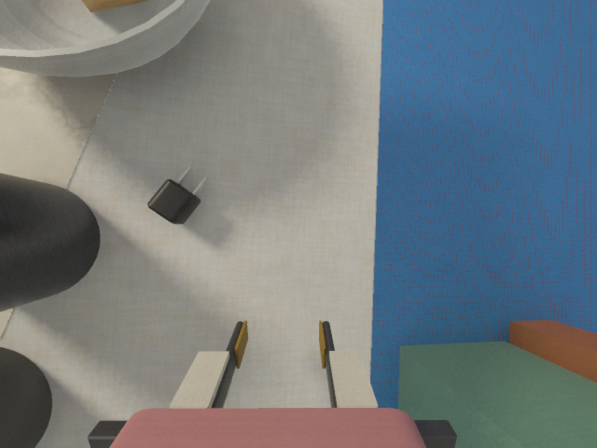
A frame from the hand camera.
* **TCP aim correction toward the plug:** 0.071 metres left, then 0.076 metres up.
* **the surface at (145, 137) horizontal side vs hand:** Left.
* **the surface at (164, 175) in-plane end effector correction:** 0.090 metres left, then 0.091 metres up.
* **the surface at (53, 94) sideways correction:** 0.160 metres left.
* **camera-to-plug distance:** 0.148 metres.
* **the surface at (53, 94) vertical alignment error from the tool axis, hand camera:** 0.145 metres up.
